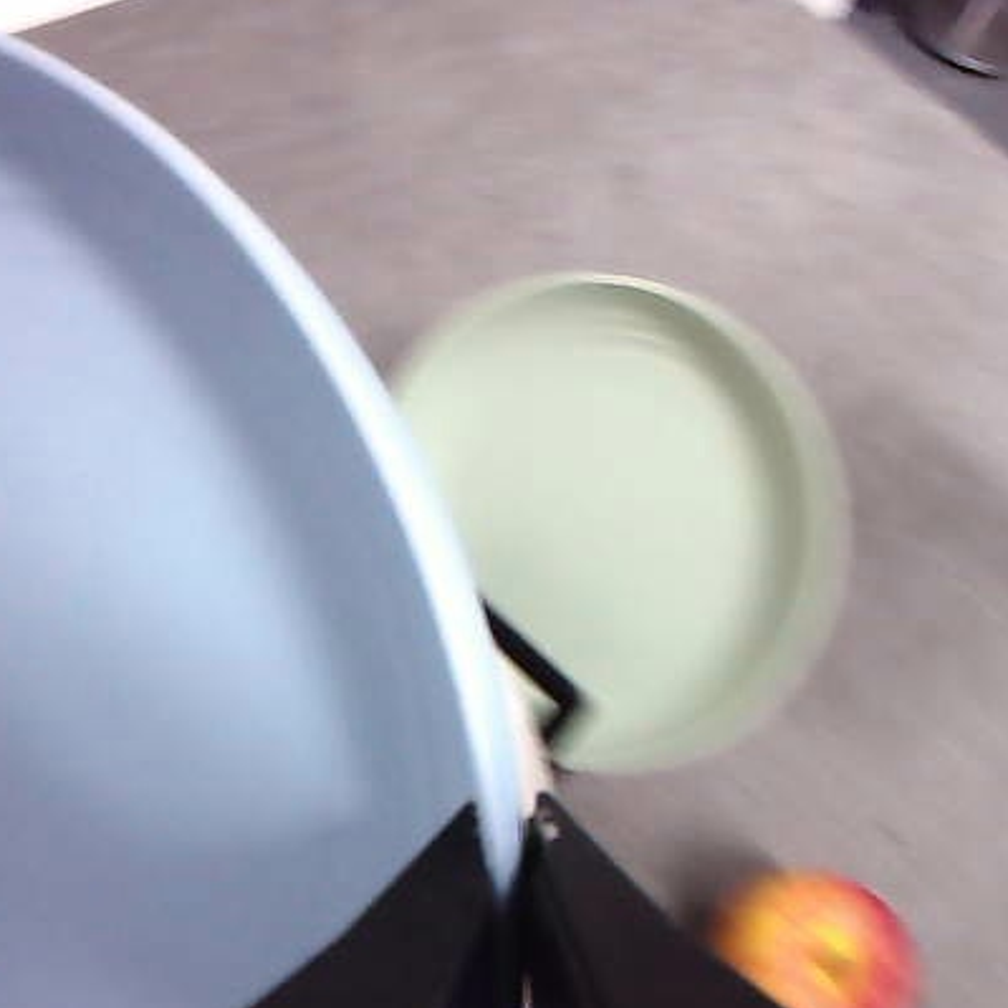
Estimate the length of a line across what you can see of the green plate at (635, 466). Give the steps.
Actual size ≈ 18.7 cm
Edge pixels: (553, 276), (749, 725)
Size in pixels = sqrt((749 - 553)^2 + (725 - 276)^2) = 490 px
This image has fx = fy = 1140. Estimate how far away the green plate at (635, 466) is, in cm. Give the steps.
Distance from the camera = focal length * actual size / size in pixels = 1140 * 18.7 / 490 = 43.5 cm
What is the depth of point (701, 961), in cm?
9.2
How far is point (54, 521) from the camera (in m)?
0.166
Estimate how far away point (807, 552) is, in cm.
42.5
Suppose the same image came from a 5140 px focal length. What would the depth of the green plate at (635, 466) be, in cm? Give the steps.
Distance from the camera = focal length * actual size / size in pixels = 5140 * 18.7 / 490 = 196.2 cm
